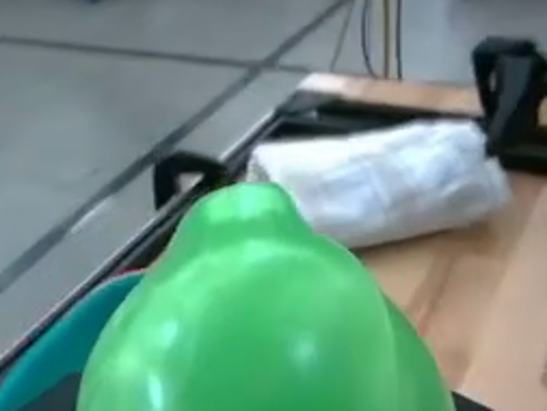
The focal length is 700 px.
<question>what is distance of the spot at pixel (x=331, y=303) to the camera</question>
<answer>80 millimeters</answer>
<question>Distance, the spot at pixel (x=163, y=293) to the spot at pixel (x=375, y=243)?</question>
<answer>533 millimeters</answer>
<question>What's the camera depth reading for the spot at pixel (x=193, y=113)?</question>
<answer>3064 millimeters</answer>
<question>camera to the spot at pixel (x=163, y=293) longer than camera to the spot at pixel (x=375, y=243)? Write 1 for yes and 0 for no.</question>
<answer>0</answer>
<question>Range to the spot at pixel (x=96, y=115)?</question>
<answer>3093 millimeters</answer>
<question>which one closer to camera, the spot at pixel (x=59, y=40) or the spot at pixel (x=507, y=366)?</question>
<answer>the spot at pixel (x=507, y=366)</answer>
